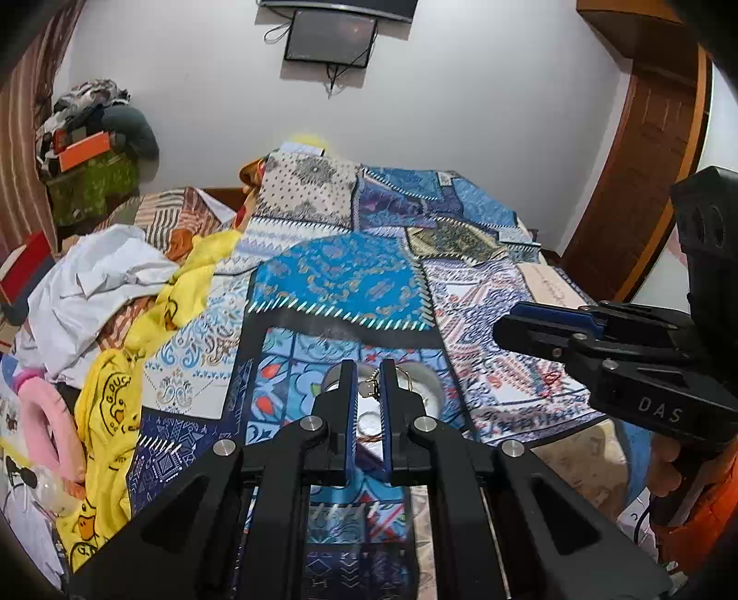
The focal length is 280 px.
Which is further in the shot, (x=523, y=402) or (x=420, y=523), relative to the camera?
(x=523, y=402)

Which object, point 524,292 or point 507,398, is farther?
point 524,292

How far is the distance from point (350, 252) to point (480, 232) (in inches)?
14.44

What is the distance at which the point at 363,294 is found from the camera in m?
0.35

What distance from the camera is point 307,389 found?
0.24m

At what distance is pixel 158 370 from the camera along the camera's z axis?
0.24 metres

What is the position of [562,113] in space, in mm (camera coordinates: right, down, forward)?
(1293, -1233, 1258)

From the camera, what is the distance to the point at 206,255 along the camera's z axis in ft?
1.50

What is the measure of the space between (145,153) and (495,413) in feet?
5.82

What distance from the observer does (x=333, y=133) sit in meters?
1.29

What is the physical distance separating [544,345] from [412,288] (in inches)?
10.11

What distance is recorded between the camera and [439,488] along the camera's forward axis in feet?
0.18

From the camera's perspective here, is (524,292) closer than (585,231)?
Yes

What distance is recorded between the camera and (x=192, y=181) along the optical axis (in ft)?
4.20

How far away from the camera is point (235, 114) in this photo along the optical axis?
1.11 meters

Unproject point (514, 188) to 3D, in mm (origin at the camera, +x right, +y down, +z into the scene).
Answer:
(989, -744, 1650)

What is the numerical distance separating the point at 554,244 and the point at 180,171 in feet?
9.19
